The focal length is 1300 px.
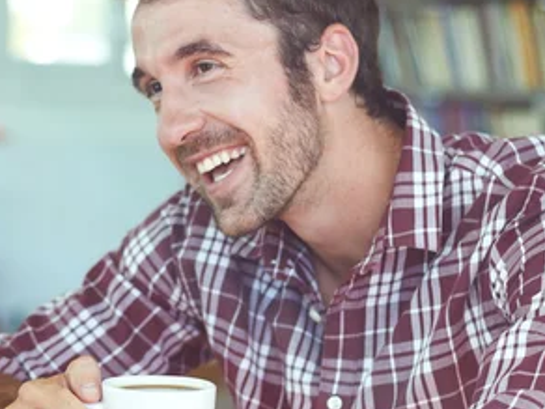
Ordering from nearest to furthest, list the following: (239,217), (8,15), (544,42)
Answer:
(239,217) → (544,42) → (8,15)

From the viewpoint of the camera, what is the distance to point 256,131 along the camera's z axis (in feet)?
4.29

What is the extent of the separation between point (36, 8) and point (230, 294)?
3.69m

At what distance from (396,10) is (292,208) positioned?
2.51 metres

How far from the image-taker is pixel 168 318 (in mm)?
1416

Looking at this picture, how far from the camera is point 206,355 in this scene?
4.82 feet

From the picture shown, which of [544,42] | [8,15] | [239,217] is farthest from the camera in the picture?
[8,15]

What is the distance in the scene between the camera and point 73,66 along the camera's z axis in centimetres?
489

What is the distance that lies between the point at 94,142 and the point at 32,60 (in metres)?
0.39

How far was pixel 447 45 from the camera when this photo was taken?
12.0 feet

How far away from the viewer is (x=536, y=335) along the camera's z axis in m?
1.06

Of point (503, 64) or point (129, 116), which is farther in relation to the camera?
point (129, 116)

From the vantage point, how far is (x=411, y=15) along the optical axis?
3733 millimetres

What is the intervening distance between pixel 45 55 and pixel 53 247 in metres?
0.74

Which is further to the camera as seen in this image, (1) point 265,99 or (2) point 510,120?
(2) point 510,120

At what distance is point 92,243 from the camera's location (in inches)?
198

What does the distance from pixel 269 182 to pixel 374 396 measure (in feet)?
0.78

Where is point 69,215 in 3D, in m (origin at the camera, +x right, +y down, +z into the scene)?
(-0.78, 0.04, 4.97)

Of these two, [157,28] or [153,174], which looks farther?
[153,174]

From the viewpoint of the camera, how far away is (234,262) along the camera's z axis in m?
1.37

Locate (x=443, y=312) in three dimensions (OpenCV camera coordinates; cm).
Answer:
(16, 10, 122)

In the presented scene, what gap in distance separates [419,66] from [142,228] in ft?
7.77

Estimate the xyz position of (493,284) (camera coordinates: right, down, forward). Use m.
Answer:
(0.20, 0.07, 1.18)
